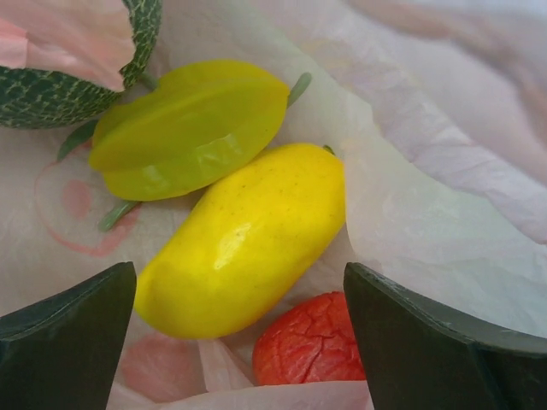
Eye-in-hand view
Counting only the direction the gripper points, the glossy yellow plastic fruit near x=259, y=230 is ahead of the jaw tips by one inch.
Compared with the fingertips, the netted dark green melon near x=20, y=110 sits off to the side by three inches left.
